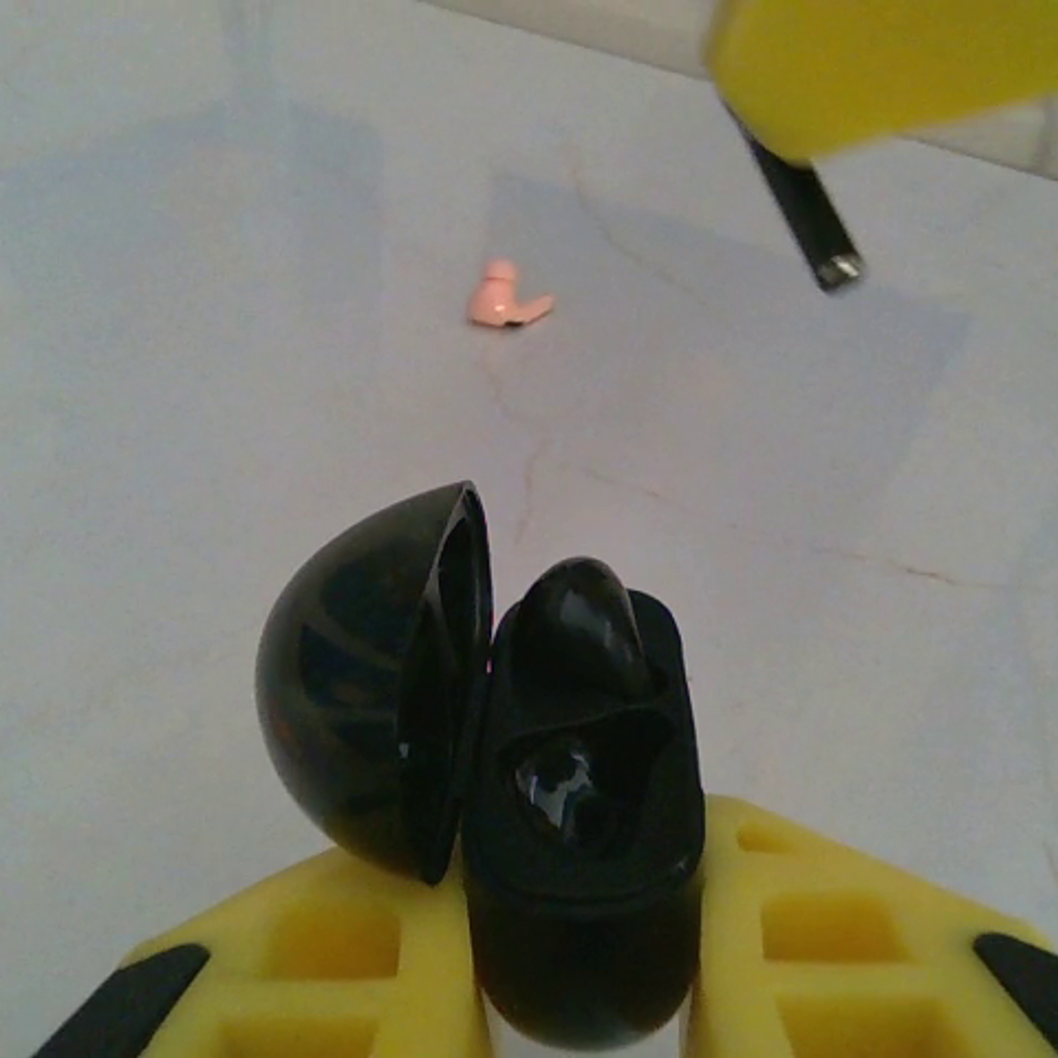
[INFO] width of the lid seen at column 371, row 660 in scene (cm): 2.1
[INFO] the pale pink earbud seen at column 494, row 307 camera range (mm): 287
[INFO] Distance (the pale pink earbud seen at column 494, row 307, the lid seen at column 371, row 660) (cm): 23.3
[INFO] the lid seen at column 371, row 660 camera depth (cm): 7.0
